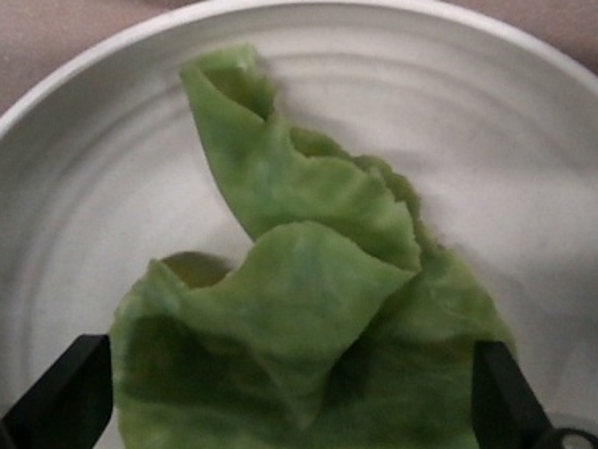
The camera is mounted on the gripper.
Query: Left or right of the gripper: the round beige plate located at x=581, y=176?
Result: My answer: right.
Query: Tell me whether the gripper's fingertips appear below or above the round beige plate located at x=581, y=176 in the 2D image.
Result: The gripper's fingertips appear below the round beige plate located at x=581, y=176 in the 2D image.
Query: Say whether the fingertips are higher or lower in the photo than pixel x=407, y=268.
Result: In the photo, the fingertips appear lower than pixel x=407, y=268.
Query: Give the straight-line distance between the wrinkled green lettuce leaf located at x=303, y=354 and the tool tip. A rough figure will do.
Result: About 3 cm straight-line.
